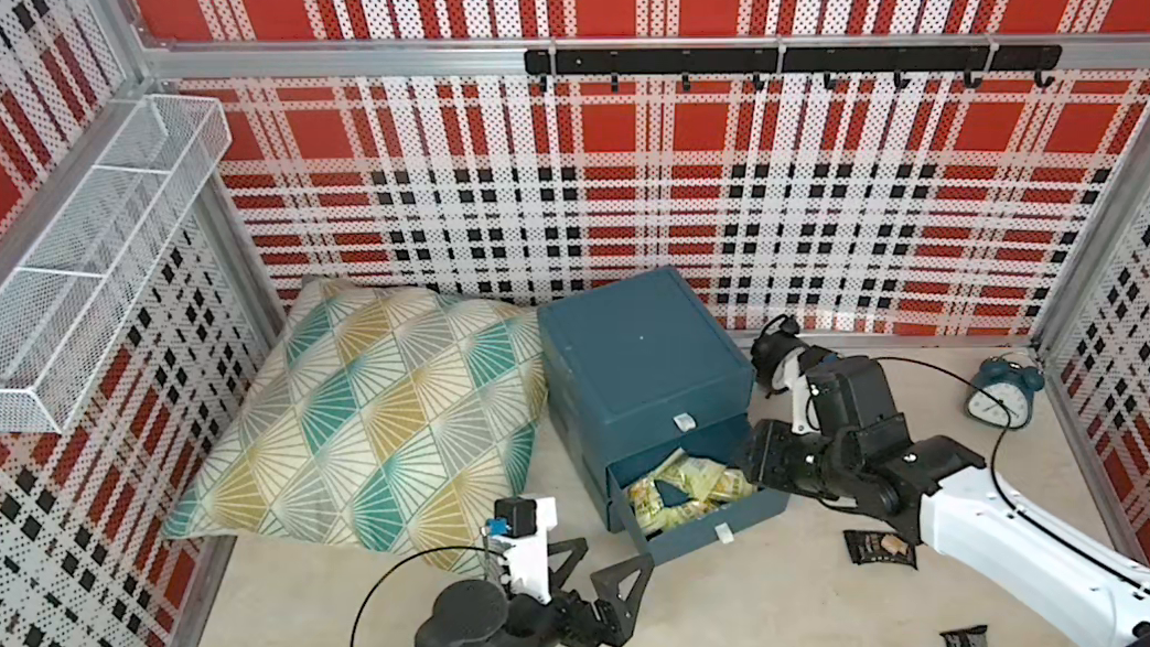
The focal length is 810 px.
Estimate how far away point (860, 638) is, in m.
0.93
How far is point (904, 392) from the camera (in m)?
0.68
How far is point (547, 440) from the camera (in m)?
1.12
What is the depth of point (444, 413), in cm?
95.5
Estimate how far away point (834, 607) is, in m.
0.97
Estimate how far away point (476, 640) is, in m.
0.60
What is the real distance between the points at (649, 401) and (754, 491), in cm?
18.0
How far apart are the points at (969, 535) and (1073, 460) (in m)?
0.64
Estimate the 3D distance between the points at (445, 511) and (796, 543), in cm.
43.4
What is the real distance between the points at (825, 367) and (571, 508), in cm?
46.1
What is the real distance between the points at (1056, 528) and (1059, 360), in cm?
82.9
